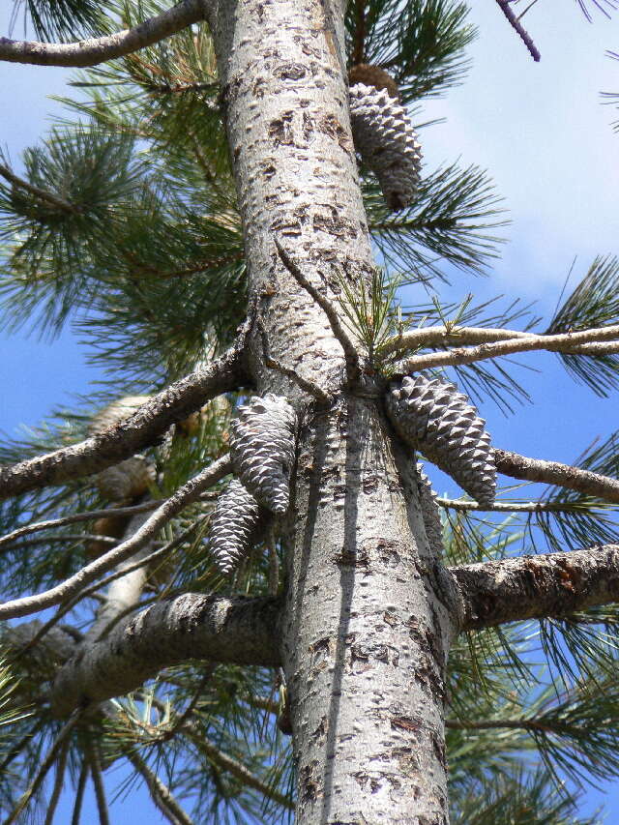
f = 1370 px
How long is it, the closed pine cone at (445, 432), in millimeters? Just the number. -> 103
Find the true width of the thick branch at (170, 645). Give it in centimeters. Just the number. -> 5.0
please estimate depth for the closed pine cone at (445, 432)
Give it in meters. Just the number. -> 0.982
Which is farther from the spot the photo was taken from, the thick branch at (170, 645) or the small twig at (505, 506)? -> small twig
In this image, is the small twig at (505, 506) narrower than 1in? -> yep
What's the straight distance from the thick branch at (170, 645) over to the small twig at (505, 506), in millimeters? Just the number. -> 361
